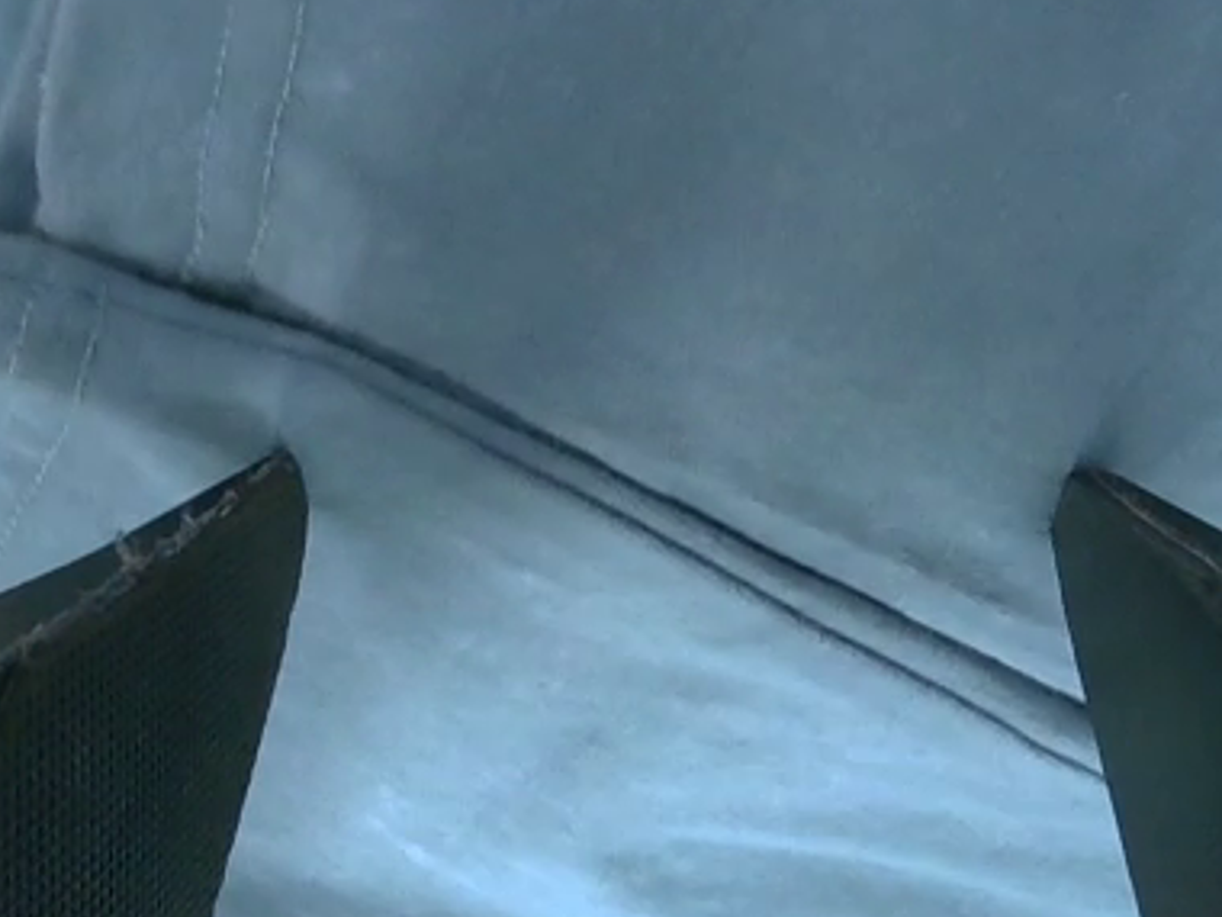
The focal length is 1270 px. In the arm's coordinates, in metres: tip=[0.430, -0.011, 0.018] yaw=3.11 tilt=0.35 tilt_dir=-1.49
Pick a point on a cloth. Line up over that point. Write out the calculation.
Cloth: pixel (709, 75)
Going straight down, the gripper lands at: (689, 491)
Gap right in the picture ≈ 0.002 m
Gap up in the picture ≈ 0.050 m
Picture right, in the arm's axes = (cos(yaw), sin(yaw)) = (cos(3.11), sin(3.11)) = (-1.000, 0.032)
Picture up, in the arm's axes = (-sin(yaw), cos(yaw)) = (-0.032, -1.000)
Move = gap right * picture right + gap up * picture up = 0.002 * (-1.000, 0.032) + 0.050 * (-0.032, -1.000) = (-0.004, -0.050) m
New position = tip + move = (0.430, -0.011) + (-0.004, -0.050) = (0.426, -0.061) m
Length of the move = sqrt((-0.004)^2 + (-0.050)^2) = 0.050 m
Lined up before the move (within 0.02 m)? 0.050 >= 0.02, so no
